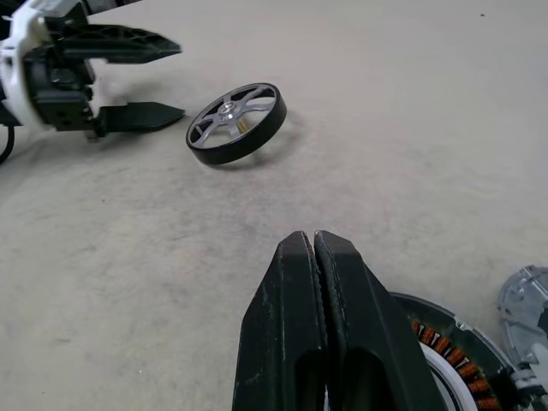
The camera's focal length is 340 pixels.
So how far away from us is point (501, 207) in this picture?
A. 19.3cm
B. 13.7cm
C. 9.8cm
A
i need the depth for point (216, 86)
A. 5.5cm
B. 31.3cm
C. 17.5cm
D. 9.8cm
B
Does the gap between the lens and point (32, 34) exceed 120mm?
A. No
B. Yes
B
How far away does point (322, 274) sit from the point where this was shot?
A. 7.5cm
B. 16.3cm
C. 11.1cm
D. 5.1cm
A
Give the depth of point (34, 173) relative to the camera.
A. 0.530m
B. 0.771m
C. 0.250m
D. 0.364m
C
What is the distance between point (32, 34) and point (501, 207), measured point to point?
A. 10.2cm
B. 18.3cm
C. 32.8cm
C
